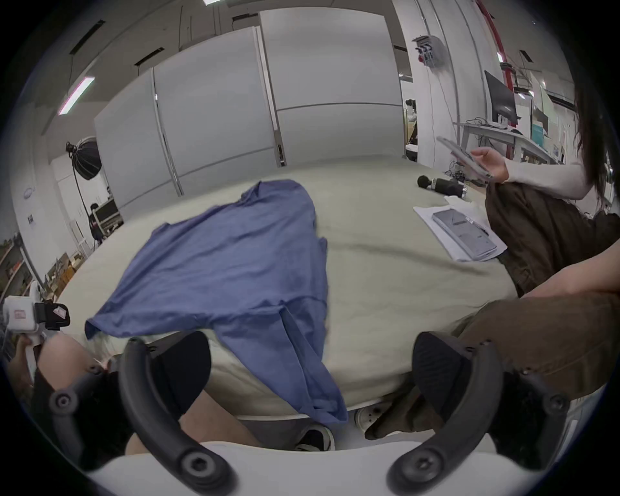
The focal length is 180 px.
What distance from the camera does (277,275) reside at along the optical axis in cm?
29.2

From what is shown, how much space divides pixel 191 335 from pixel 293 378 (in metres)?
0.144

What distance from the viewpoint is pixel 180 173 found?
1326 millimetres

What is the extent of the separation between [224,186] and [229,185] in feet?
0.084

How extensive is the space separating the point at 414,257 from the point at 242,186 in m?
0.785

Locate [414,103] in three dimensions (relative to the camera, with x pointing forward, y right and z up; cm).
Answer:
(222.8, 184.5, 255.6)

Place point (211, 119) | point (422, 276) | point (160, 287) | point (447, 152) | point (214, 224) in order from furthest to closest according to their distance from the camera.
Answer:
point (447, 152) → point (211, 119) → point (214, 224) → point (160, 287) → point (422, 276)

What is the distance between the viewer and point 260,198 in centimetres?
55.3

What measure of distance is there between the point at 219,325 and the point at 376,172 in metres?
0.759

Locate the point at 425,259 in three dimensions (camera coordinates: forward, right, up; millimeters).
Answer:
(269, 195, -18)

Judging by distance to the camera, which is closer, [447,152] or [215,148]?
[215,148]

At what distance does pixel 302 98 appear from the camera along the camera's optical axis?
116.2cm

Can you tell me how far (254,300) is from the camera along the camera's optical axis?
0.256 meters

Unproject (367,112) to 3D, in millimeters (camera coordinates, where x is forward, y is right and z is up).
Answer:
(1283, 514, 1200)

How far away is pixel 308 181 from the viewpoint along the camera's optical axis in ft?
2.249

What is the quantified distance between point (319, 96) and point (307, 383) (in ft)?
5.629

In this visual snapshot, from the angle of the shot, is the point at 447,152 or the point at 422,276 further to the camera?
the point at 447,152

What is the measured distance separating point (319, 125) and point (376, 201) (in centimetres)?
123.8

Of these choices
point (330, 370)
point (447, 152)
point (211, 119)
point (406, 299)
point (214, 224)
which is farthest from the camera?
point (447, 152)

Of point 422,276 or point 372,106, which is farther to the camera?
point 372,106

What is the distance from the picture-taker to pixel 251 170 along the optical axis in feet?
4.763

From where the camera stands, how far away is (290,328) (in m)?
0.215

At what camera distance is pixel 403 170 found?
0.727m
